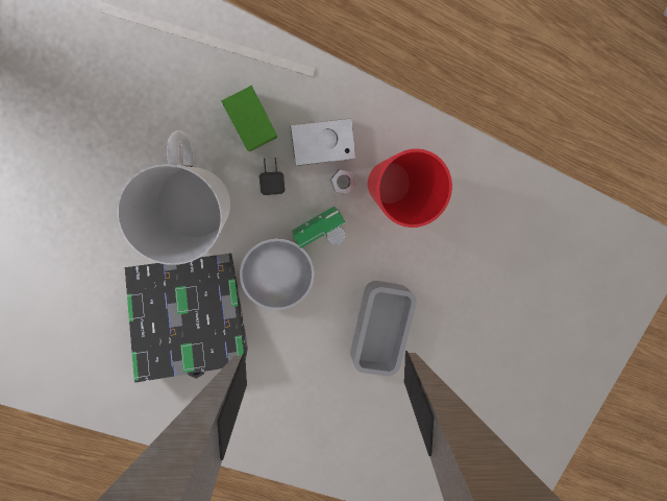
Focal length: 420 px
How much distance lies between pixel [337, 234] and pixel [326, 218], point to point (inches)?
1.9
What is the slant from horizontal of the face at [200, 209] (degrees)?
0
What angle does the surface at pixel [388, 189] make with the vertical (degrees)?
90
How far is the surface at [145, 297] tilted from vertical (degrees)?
69
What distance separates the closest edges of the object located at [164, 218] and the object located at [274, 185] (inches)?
1.4
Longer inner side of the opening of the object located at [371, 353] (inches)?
4.0
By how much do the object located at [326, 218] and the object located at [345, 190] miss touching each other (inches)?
0.7
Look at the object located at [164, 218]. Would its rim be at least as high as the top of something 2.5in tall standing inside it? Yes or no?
Yes
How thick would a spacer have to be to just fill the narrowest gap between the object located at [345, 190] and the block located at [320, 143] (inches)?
0.4
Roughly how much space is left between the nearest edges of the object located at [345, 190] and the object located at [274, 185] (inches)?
2.2
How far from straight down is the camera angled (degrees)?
14
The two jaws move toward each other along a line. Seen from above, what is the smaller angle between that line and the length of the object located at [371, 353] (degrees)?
78
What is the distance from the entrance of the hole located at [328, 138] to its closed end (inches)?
0.4
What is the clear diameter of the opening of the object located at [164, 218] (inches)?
3.5
